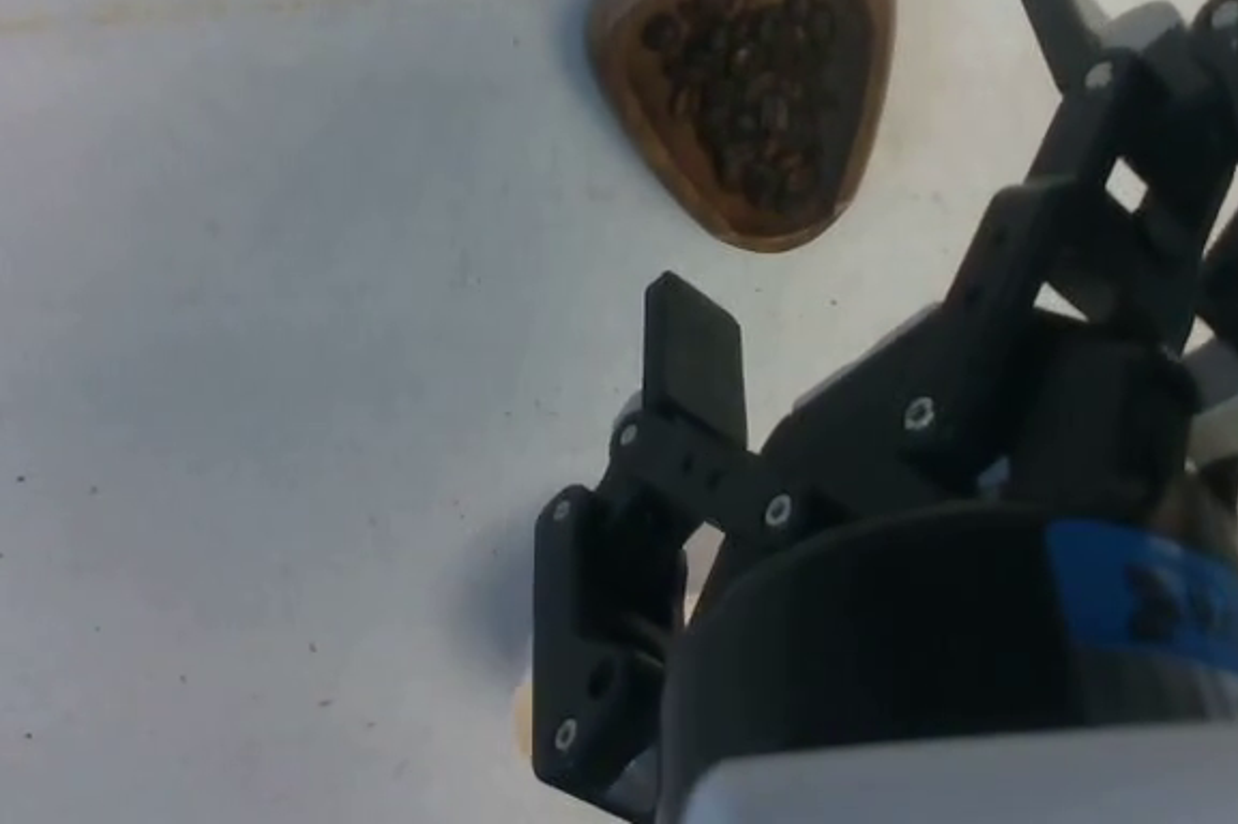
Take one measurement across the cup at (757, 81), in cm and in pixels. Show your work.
Actual size ≈ 7.2 cm
Endpoints: (599, 81), (887, 81)
Size in the image = 887 - 599 = 288 px
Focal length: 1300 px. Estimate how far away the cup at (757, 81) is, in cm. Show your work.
Distance = focal length × actual size / size in the image = 1300 × 7.2 / 288 = 32.5 cm
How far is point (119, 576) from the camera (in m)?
0.438
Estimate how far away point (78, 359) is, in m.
0.381
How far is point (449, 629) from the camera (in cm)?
47.6
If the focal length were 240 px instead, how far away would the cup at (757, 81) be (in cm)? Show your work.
Distance = focal length × actual size / size in the image = 240 × 7.2 / 288 = 6.0 cm
